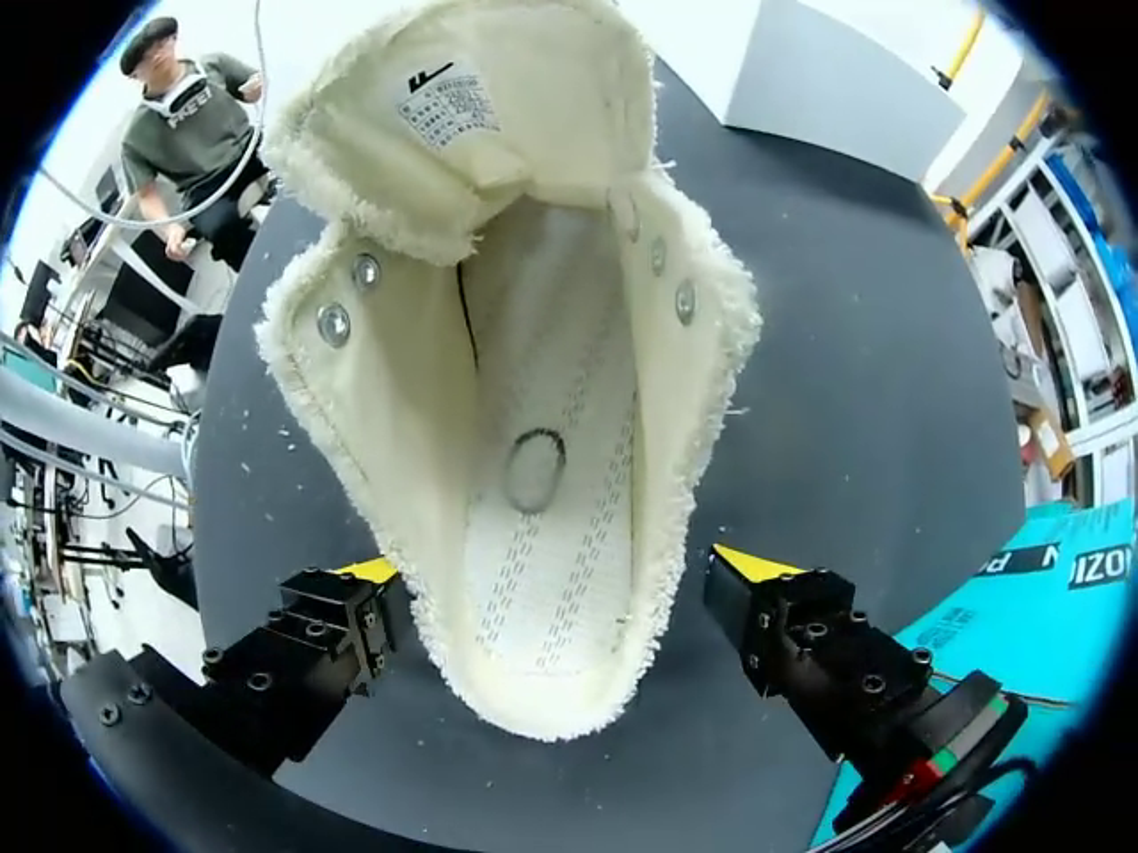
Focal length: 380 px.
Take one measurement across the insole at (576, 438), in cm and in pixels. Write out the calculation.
Actual span ≈ 6.0 cm
Endpoints: (479, 438), (632, 438)
Span in the image = 632 − 479 = 153 px
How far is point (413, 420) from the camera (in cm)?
10.6
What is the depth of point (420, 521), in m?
0.105
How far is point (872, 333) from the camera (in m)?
0.171
